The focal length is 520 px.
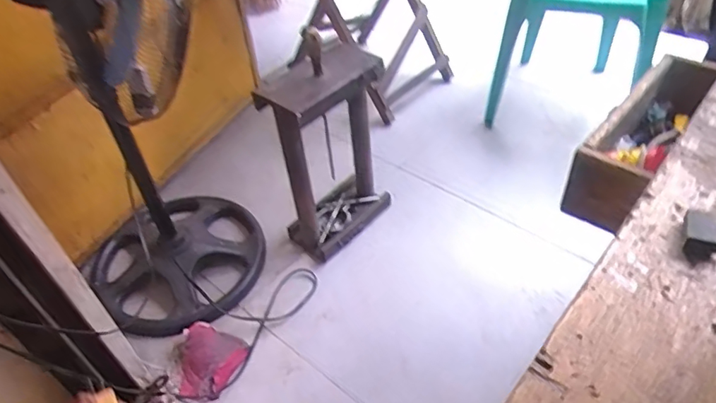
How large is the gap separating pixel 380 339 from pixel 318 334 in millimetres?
142

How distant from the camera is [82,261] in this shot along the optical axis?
1.376 m

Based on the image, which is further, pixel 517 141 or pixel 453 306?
pixel 517 141

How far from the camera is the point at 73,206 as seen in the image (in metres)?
1.388

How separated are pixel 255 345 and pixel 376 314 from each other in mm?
276

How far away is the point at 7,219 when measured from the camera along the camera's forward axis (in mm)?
667

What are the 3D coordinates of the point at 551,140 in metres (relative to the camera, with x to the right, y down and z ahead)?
(0.576, -0.181, 1.548)

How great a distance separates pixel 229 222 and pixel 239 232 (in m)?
0.040

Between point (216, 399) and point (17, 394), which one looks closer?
point (17, 394)

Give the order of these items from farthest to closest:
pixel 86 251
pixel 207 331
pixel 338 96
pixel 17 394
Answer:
pixel 86 251 > pixel 207 331 > pixel 338 96 > pixel 17 394

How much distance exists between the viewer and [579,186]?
30.13 inches

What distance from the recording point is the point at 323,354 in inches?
44.67

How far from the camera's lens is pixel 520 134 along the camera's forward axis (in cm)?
159.6

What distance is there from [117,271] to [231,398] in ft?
1.573

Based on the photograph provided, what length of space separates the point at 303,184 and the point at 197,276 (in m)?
0.365

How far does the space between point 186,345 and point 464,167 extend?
886 millimetres

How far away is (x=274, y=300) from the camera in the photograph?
1231 millimetres

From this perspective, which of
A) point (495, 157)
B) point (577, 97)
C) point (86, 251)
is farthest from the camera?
point (577, 97)

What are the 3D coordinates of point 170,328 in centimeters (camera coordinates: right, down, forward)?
(-43.9, 29.6, 121.9)

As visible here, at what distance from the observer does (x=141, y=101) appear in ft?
3.872

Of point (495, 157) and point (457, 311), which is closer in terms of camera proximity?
point (457, 311)

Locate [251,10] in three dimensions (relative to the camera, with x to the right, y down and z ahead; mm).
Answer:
(-448, -801, 2195)

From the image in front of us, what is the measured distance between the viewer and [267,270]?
1.280 metres
